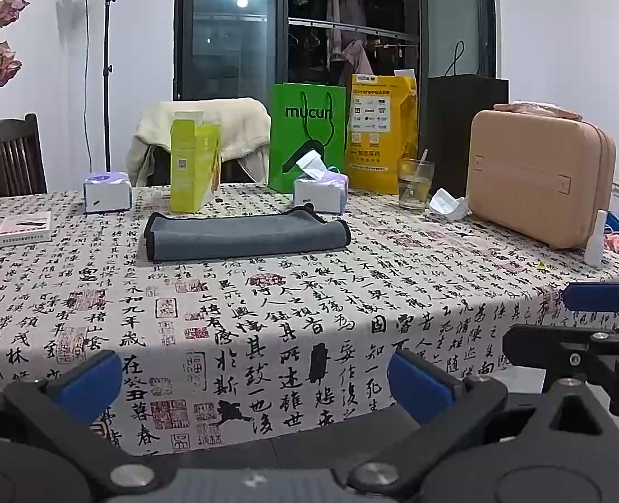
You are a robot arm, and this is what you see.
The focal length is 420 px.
Depth-wise, the green bag located at (306, 134) exceeds the calligraphy-print cloth located at (259, 314) by 57.2 centimetres.
The depth of the grey towel located at (245, 236) is 57.3 centimetres.
Along the optical axis, the point at (32, 49) is offset behind the point at (58, 319) by 86.8 centimetres.
The depth of the yellow-green carton located at (194, 168) is 76.1 centimetres.
